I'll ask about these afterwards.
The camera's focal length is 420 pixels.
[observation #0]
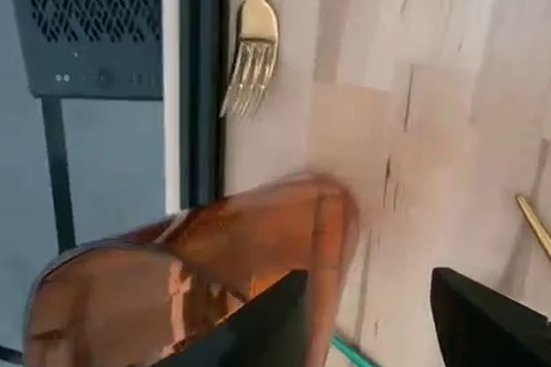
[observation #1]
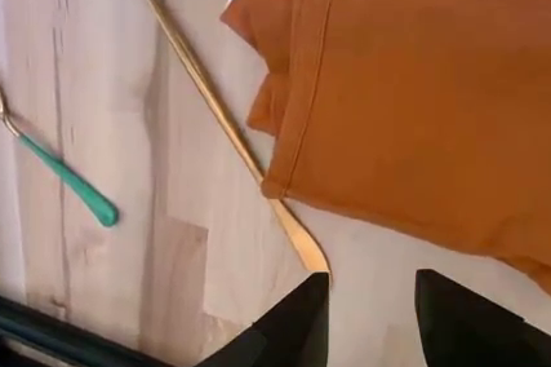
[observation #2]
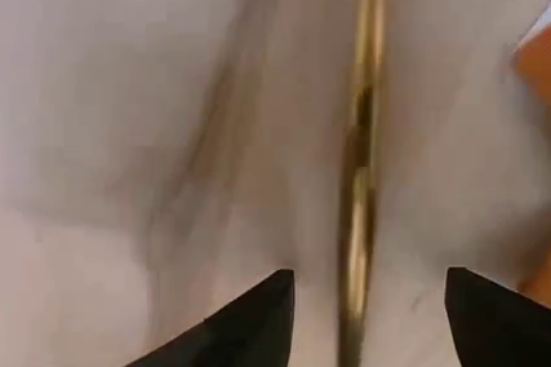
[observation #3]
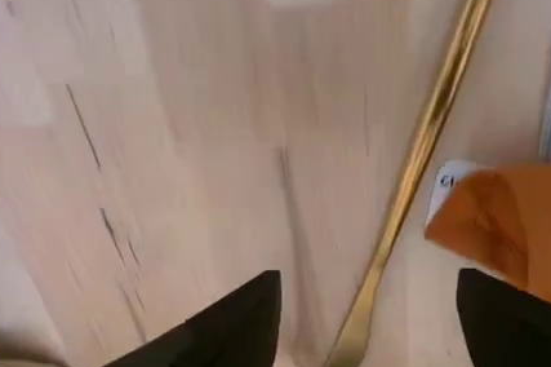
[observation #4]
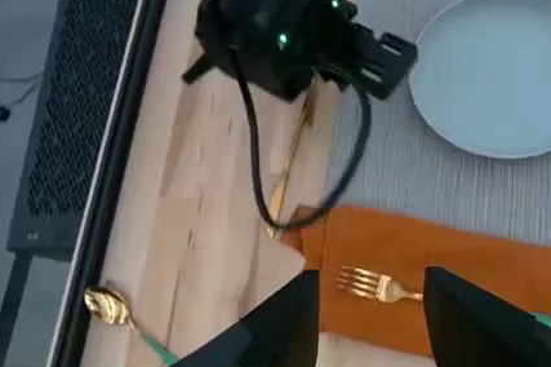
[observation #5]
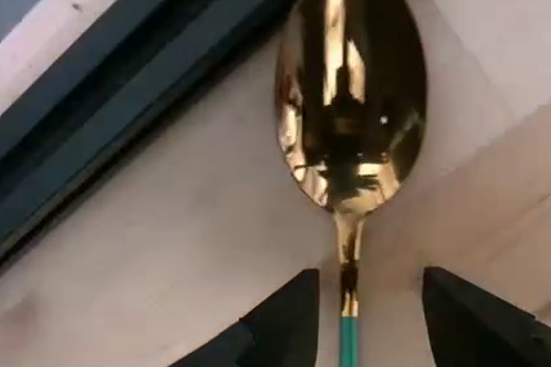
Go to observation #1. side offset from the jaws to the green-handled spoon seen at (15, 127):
Left 10.0 in
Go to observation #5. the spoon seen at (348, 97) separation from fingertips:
1.9 in
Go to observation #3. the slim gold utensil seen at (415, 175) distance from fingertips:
2.3 in
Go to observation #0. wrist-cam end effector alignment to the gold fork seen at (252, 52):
Left 2.3 in and up 2.5 in
